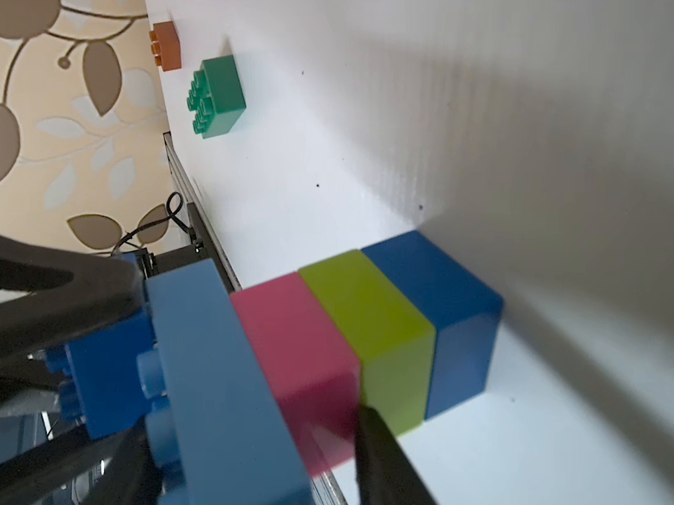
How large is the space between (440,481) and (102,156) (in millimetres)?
773

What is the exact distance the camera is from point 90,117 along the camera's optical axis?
0.665m

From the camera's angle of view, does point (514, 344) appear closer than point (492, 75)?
No

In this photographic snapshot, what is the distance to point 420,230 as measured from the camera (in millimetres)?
121

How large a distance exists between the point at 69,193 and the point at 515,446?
837 millimetres

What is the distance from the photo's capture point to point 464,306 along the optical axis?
0.103 metres

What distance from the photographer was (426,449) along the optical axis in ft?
0.510

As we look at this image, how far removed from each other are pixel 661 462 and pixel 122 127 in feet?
2.636

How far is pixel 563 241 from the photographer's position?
0.083m

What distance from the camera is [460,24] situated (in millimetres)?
84

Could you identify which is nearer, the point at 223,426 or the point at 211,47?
the point at 223,426

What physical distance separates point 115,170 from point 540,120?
0.820 metres

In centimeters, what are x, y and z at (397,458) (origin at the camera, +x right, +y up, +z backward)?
(1.0, -3.6, -8.9)

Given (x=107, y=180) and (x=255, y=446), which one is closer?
(x=255, y=446)

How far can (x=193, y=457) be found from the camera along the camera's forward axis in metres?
0.074

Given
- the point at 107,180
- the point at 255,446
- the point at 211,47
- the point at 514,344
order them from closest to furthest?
the point at 255,446 → the point at 514,344 → the point at 211,47 → the point at 107,180

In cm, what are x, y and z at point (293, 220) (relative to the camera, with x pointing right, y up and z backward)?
(-2.3, 1.6, -21.2)

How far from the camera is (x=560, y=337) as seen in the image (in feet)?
0.298

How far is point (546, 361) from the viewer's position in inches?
3.78

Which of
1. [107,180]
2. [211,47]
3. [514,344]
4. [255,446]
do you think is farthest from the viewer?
[107,180]

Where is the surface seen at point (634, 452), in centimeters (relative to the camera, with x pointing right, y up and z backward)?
(4.8, -3.1, -8.7)

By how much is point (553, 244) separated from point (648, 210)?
0.053ft

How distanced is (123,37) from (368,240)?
68.8cm
